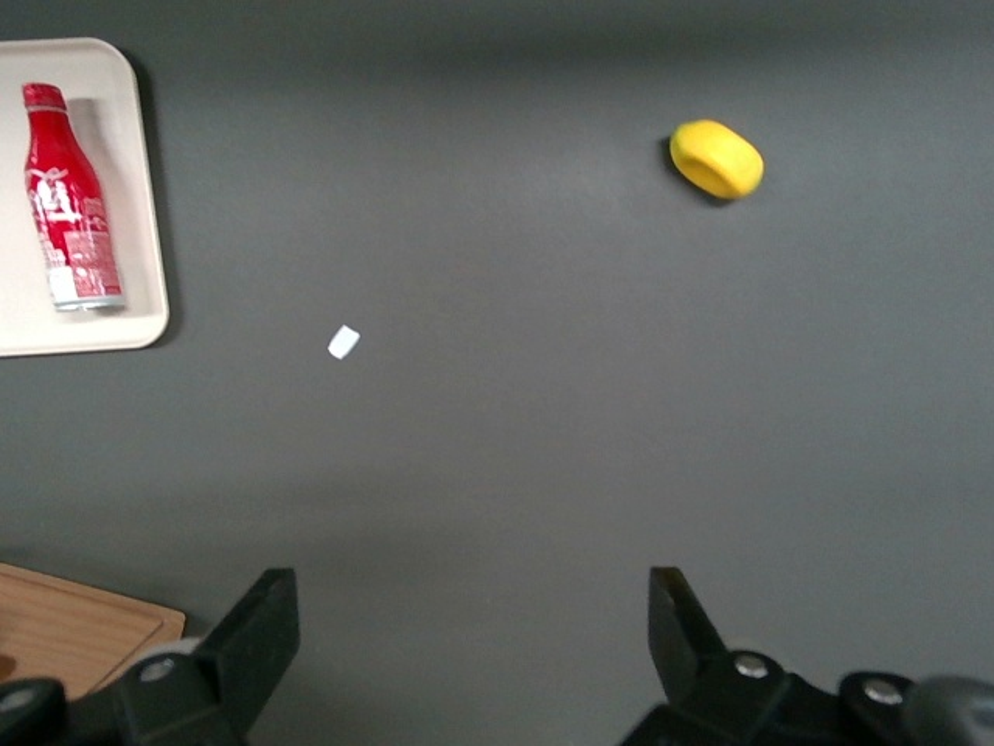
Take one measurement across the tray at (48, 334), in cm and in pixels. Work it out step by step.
Real size ~ 27.5 cm
Opposite edges: (84, 39), (84, 350)
Size in pixels = 350 - 39 = 311 px
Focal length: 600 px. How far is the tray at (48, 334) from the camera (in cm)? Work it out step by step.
Distance from the camera = focal length * real size / size in pixels = 600 * 27.5 / 311 = 53.1 cm
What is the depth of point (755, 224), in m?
0.56
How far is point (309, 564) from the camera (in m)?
0.59
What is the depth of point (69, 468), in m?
0.56
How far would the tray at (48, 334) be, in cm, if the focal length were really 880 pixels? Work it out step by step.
Distance from the camera = focal length * real size / size in pixels = 880 * 27.5 / 311 = 77.8 cm
